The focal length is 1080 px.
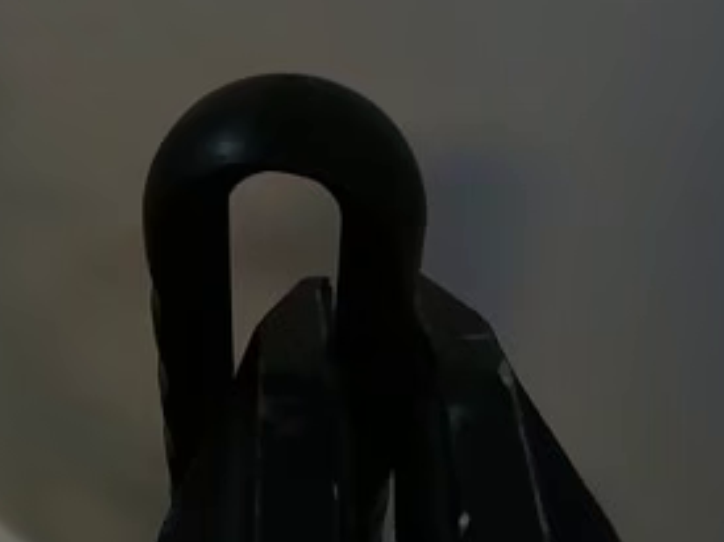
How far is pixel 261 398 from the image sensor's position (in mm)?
84

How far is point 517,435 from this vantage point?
81 mm

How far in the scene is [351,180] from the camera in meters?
0.081

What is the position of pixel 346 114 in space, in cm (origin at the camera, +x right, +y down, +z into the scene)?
(-0.1, -1.2, 8.1)

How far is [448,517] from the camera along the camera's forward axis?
0.074 meters

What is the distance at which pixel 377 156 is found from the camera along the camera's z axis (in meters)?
0.081

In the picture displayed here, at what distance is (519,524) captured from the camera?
0.242ft

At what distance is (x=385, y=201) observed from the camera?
0.082m

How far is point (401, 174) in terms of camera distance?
8.3cm

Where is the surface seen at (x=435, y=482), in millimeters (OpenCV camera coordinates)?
(5, 15, 76)

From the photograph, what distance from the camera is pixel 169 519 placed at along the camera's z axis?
7.8cm
